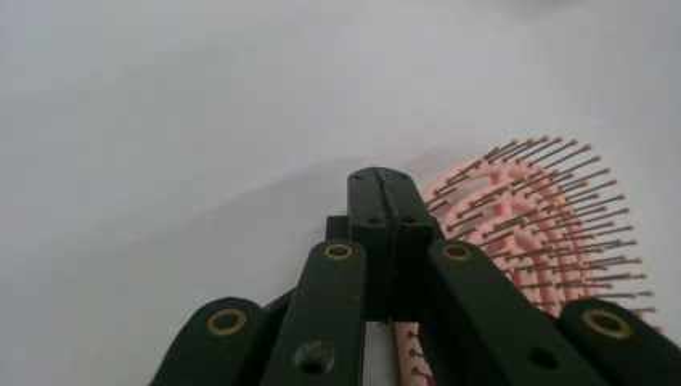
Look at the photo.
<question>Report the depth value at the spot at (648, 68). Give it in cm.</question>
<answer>Looks like 16.9 centimeters.</answer>
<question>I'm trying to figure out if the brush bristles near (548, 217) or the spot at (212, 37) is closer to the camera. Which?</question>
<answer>The brush bristles near (548, 217) sits closer.</answer>
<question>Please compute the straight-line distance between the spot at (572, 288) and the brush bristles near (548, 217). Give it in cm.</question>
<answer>2.2 centimeters</answer>
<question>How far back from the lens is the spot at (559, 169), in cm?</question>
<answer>Its depth is about 14.0 centimeters.</answer>
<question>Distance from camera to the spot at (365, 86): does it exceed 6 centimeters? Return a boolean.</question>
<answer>True</answer>
